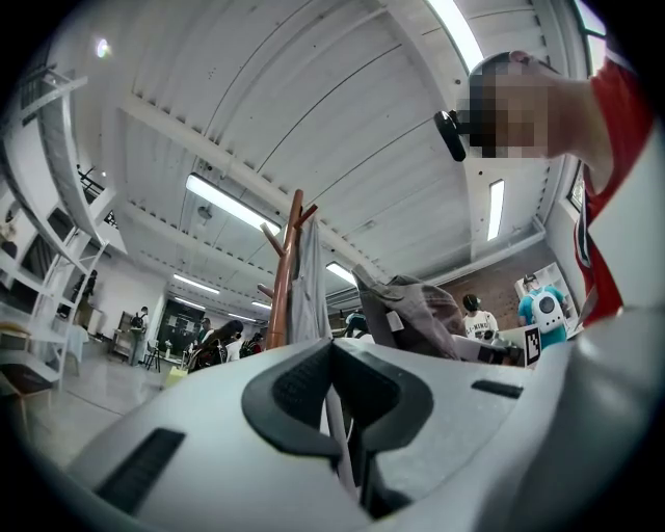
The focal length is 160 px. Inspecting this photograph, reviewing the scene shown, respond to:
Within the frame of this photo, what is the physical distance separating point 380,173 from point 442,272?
10.465ft

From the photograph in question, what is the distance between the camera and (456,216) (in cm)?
196.1

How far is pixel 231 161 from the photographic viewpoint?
1202 millimetres

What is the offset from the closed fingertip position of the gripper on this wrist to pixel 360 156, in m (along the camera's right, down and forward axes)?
(0.263, -1.127, 1.257)

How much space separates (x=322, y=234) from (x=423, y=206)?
1.42 metres

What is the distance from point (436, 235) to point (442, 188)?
0.94 metres

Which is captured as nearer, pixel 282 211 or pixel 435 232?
pixel 282 211

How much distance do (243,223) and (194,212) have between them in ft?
2.61

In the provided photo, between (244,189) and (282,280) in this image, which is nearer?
(282,280)

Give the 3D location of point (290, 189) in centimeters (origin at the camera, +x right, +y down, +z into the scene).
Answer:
(-49.2, -87.0, 169.1)

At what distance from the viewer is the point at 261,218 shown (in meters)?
1.61

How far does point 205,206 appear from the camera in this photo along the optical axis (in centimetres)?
175.6

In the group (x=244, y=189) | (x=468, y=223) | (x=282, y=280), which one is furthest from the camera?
(x=468, y=223)

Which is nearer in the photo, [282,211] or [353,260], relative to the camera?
[282,211]

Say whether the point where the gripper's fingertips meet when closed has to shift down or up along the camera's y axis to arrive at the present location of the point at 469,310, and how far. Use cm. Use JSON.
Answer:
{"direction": "down", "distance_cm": 47.9}

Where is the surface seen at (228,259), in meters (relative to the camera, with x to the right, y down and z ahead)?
(-2.120, -0.102, 2.837)

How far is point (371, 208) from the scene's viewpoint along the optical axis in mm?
1928

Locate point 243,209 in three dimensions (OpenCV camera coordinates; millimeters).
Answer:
(-940, -581, 1479)

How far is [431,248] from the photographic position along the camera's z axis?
2.65 m

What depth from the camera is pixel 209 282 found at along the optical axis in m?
3.80

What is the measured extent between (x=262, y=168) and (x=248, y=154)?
208 millimetres

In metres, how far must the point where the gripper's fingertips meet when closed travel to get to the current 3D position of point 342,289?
4.02

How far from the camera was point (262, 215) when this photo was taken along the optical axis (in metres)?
1.61

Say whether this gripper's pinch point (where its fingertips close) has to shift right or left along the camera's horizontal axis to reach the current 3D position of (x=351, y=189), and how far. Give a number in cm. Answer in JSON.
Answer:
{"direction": "right", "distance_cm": 21.1}

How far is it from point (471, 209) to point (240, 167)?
9.294ft

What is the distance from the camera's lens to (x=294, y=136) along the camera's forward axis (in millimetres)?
1193

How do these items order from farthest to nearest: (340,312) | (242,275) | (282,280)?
(340,312) → (242,275) → (282,280)
